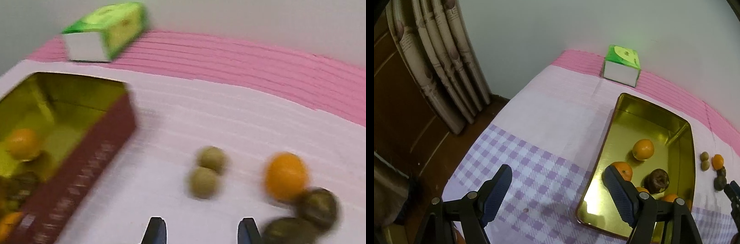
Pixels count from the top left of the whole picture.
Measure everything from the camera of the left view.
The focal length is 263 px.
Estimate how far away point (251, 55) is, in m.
0.366
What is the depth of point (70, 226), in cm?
19.4
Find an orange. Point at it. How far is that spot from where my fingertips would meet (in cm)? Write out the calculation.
Where the fingertips would meet: pixel (203, 230), depth ≈ 12.9 cm
Orange: pixel (286, 176), depth ≈ 18.6 cm
Ahead = object depth − fingertip depth = 18.6 − 12.9 = 5.7 cm
Right of the fingertips ≈ 6.1 cm
Down from the fingertips ≈ -2.3 cm
Distance = √(ahead² + right² + down²) = √(5.7² + 6.1² + (-2.3)²) = 8.7 cm
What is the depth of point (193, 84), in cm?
31.7
